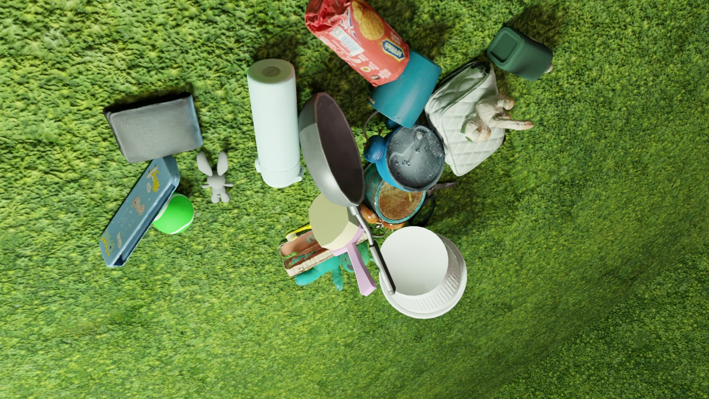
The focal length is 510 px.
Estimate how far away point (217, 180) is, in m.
0.790
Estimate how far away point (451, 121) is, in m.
0.879
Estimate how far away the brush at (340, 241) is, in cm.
89.0
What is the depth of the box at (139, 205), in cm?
76.5
